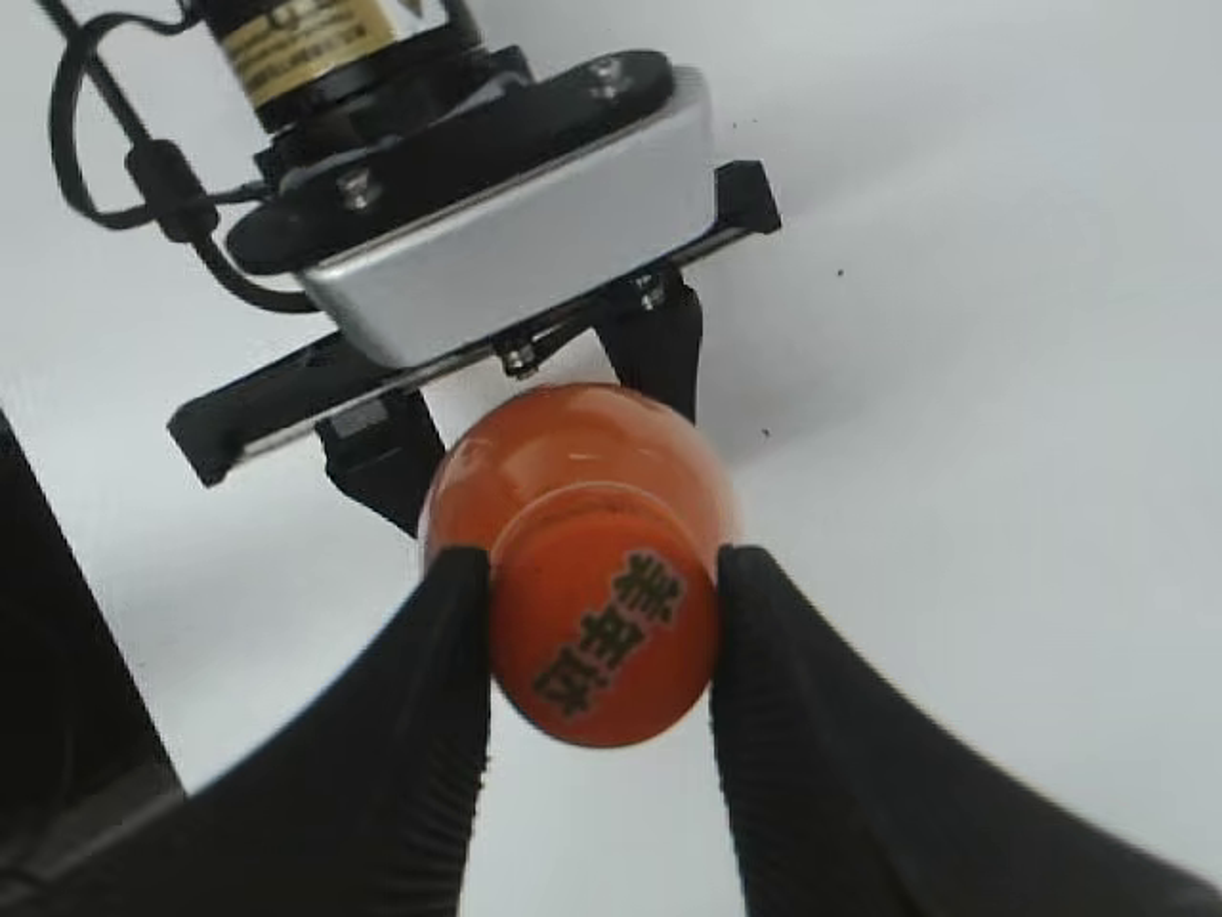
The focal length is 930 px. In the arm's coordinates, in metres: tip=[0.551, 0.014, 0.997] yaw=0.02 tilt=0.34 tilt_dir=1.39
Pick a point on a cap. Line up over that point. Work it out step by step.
Cap: at (602, 639)
Going straight down, the gripper lands at: (606, 621)
Error right in the image ≈ -0.001 m
Error up in the image ≈ 0.001 m
Image right, in the arm's axes = (cos(yaw), sin(yaw)) = (cos(0.02), sin(0.02)) = (1.000, 0.020)
Image up, in the arm's axes = (-sin(yaw), cos(yaw)) = (-0.020, 1.000)
Move = error right × image right + error up × image up = -0.001 × (1.000, 0.020) + 0.001 × (-0.020, 1.000) = (-0.001, 0.001) m
Target = tip + move = (0.551, 0.014) + (-0.001, 0.001) = (0.550, 0.015) m
Length of the move = √((-0.001)² + 0.001²) = 0.001 m
Lined up to begin with (within 0.02 m)? 0.001 < 0.02, so yes
